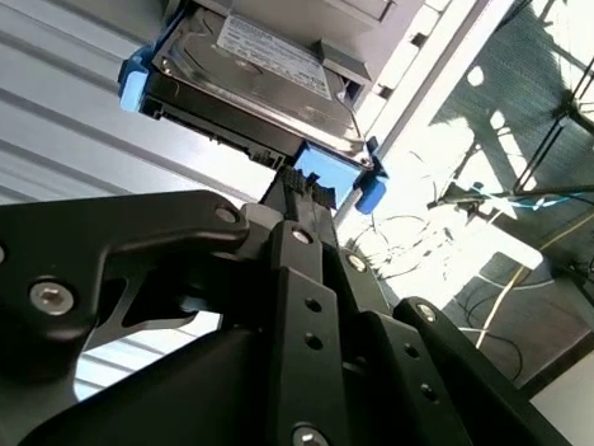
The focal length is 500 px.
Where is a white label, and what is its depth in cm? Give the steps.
Position in the image: (243, 40)
Opposite edges: (222, 29), (326, 80)
Apparent span = √((326 − 222)² + (80 − 29)²) = 116 px
Physical span ≈ 6.1 cm
Distance from the camera = focal length × physical span ÷ apparent span = 500 × 6.1 ÷ 116 = 26.3 cm
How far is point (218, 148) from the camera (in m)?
0.38
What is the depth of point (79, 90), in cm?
35.1
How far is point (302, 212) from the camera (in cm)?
14.7
